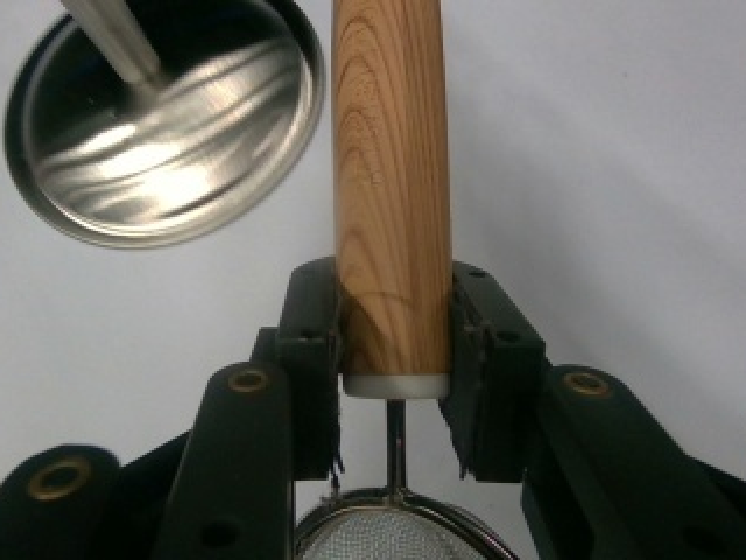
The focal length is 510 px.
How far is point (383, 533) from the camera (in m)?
0.088
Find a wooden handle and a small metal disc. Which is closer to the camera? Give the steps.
Wooden handle: pixel (388, 82), depth: about 9.4 cm
Small metal disc: pixel (143, 159), depth: about 21.2 cm
Compare the depths: 9.4 < 21.2
Closer: wooden handle
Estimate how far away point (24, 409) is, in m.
0.191
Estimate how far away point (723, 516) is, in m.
0.049
